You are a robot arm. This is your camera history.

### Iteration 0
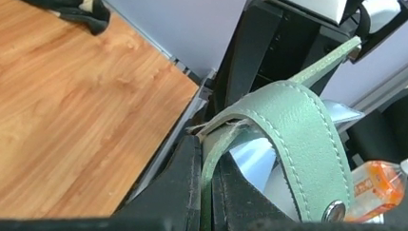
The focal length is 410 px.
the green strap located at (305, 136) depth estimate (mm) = 119
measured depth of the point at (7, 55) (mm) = 622
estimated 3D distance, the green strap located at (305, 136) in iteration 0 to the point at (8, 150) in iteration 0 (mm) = 507
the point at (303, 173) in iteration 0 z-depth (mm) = 117

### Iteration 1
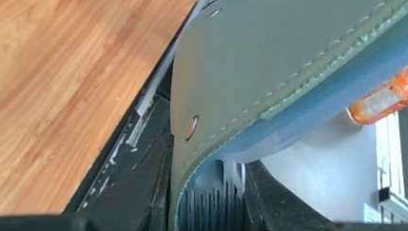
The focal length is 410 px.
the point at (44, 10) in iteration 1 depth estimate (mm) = 568
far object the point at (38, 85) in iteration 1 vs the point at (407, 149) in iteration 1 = point at (407, 149) in iteration 1

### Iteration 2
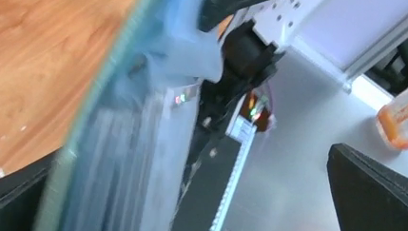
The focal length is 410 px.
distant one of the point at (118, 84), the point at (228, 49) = point at (228, 49)
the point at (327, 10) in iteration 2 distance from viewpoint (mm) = 857
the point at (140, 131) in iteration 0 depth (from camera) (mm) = 706
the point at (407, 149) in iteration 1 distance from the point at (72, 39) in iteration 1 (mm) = 2688
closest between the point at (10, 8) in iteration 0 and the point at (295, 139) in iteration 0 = point at (295, 139) in iteration 0
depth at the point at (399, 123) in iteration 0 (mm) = 2647
